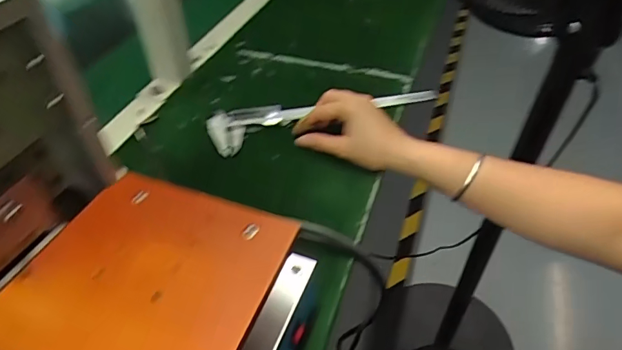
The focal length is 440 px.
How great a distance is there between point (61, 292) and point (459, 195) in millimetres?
344

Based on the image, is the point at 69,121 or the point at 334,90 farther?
the point at 334,90

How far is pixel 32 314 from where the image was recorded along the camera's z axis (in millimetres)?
238

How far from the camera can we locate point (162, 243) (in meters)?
0.270

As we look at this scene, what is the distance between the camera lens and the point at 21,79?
23.5 centimetres

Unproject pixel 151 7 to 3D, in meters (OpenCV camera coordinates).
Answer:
(-0.197, -0.206, 0.540)

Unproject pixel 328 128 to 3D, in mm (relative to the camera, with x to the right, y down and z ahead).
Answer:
(20, -52, 490)

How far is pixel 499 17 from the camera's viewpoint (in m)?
0.615

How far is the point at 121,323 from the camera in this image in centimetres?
23.5

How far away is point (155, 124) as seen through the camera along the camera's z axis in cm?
54.7

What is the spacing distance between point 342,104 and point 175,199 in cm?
24.0

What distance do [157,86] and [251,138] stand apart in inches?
7.40

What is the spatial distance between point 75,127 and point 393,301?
1.027 m

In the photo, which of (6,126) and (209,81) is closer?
(6,126)

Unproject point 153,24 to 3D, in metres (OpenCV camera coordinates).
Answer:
(-0.200, -0.190, 0.555)

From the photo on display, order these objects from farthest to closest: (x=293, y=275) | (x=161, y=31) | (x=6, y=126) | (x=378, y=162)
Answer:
1. (x=161, y=31)
2. (x=378, y=162)
3. (x=293, y=275)
4. (x=6, y=126)

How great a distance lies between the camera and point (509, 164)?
1.383ft

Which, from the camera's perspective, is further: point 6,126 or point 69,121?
point 69,121

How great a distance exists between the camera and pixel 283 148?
1.645 feet

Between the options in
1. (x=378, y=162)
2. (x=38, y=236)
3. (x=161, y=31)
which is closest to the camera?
(x=38, y=236)

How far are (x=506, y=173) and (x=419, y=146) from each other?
0.085 meters

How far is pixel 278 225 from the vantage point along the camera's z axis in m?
0.279
